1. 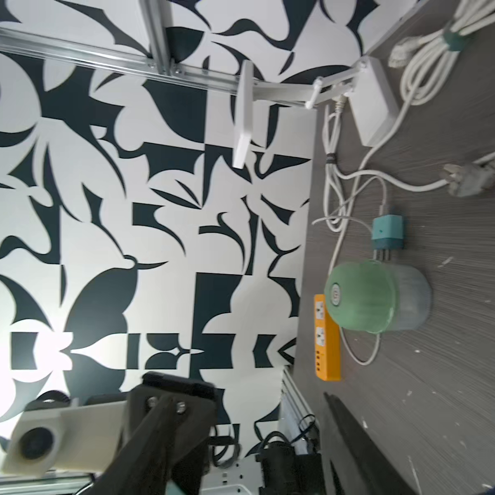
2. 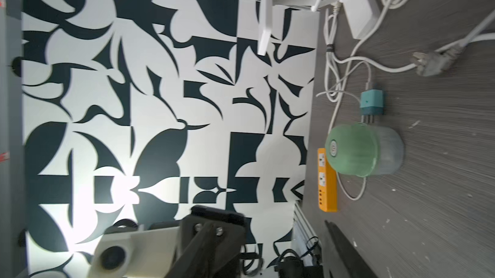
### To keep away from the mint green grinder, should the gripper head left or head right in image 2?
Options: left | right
left

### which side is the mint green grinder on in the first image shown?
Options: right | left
right

